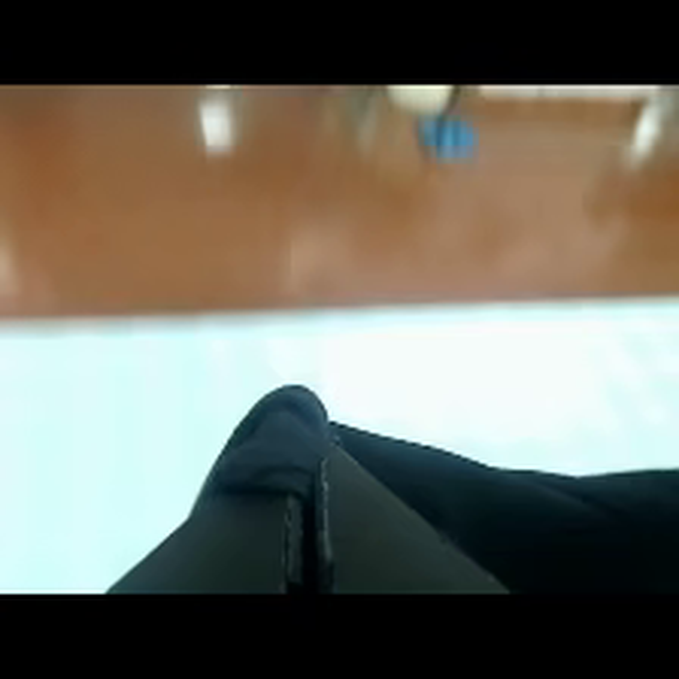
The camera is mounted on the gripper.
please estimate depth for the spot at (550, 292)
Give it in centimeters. 102.6 cm.
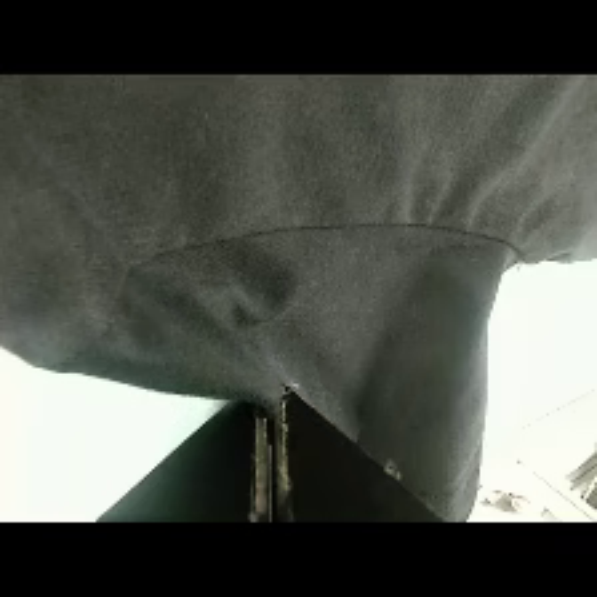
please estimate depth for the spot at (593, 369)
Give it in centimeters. 41.4 cm.
